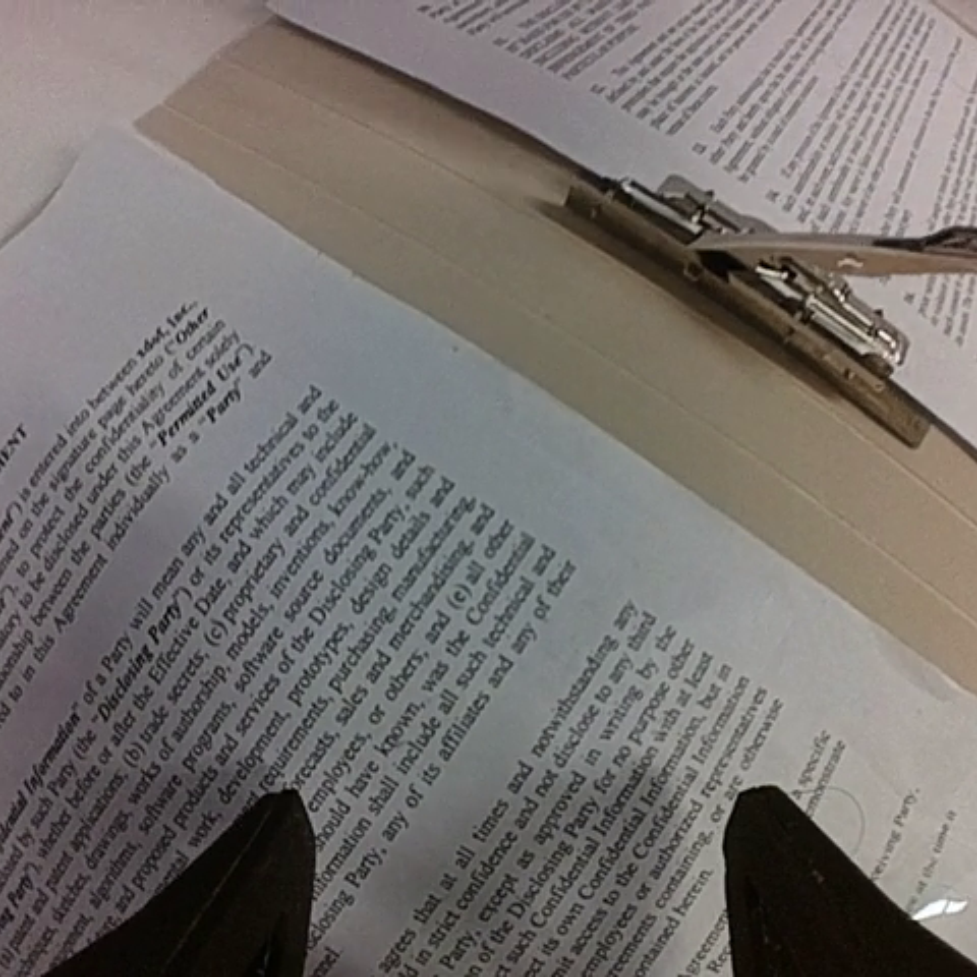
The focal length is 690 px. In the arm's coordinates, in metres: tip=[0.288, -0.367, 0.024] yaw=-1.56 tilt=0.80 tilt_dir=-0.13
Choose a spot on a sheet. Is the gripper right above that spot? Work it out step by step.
Sheet: pixel (237, 538)
Where the gripper would land: (503, 821)
Gap right in the image ≈ -0.049 m
Gap up in the image ≈ 0.047 m
Image right, in the arm's axes = (cos(yaw), sin(yaw)) = (cos(-1.56), sin(-1.56)) = (0.011, -1.000)
Image up, in the arm's axes = (-sin(yaw), cos(yaw)) = (1.000, 0.011)
Move = gap right * image right + gap up * image up = -0.049 * (0.011, -1.000) + 0.047 * (1.000, 0.011) = (0.046, 0.050) m
New position = tip + move = (0.288, -0.367) + (0.046, 0.050) = (0.334, -0.317) m
Length of the move = sqrt(0.046^2 + 0.050^2) = 0.068 m
Lined up (within 0.02 m)? 0.068 >= 0.02, so no
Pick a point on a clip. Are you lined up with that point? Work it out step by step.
Clip: pixel (784, 285)
Where the gripper would land: (503, 821)
Gap right in the image ≈ 0.058 m
Gap up in the image ≈ 0.104 m
Image right, in the arm's axes = (cos(yaw), sin(yaw)) = (cos(-1.56), sin(-1.56)) = (0.011, -1.000)
Image up, in the arm's axes = (-sin(yaw), cos(yaw)) = (1.000, 0.011)
Move = gap right * image right + gap up * image up = 0.058 * (0.011, -1.000) + 0.104 * (1.000, 0.011) = (0.105, -0.057) m
New position = tip + move = (0.288, -0.367) + (0.105, -0.057) = (0.393, -0.424) m
Length of the move = sqrt(0.105^2 + (-0.057)^2) = 0.119 m
Lined up (within 0.02 m)? 0.119 >= 0.02, so no
